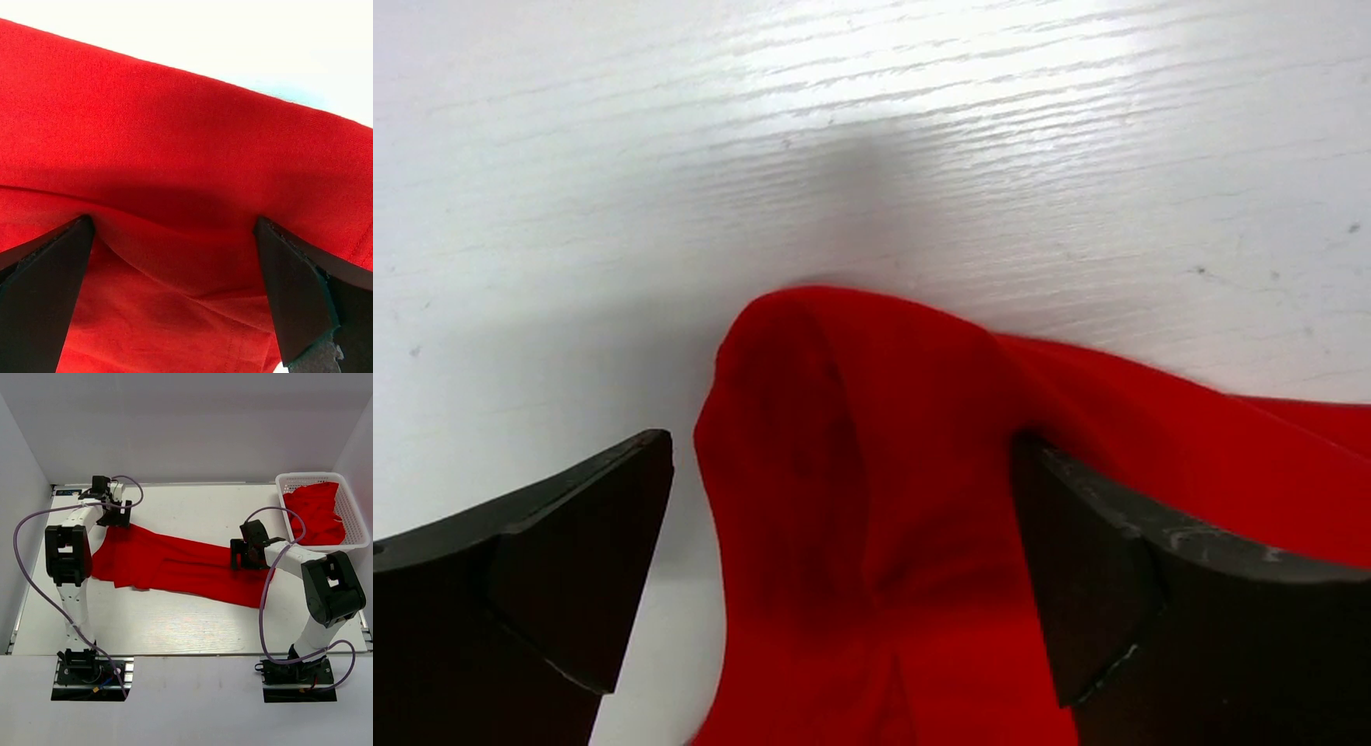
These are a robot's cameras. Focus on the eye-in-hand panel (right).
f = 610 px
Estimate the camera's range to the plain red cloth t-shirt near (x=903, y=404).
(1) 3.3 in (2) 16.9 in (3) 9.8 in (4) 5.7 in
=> 4
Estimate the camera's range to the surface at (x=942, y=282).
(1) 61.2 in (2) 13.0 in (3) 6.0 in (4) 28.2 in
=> 3
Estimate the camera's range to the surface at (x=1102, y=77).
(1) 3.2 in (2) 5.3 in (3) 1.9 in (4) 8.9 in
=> 2
